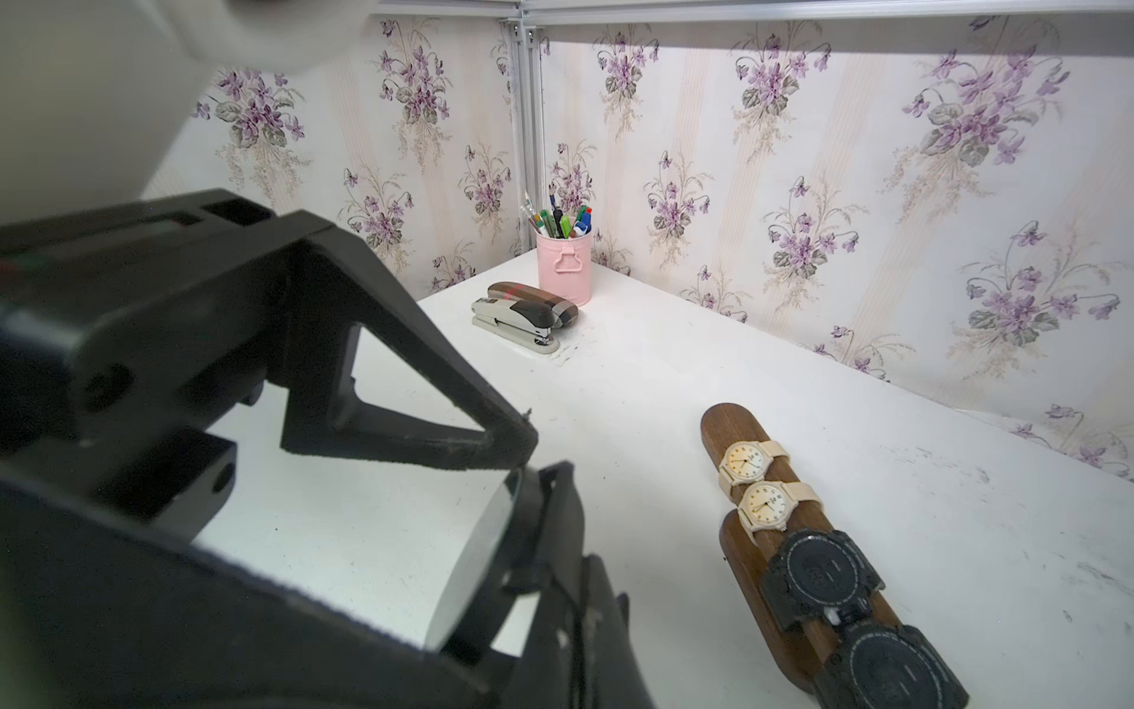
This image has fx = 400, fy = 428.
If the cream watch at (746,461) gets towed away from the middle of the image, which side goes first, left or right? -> right
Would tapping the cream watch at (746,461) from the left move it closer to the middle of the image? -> no
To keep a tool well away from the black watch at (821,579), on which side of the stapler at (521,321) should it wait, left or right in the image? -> left
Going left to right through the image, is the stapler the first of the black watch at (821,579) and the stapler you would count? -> yes
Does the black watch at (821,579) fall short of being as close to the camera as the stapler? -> no
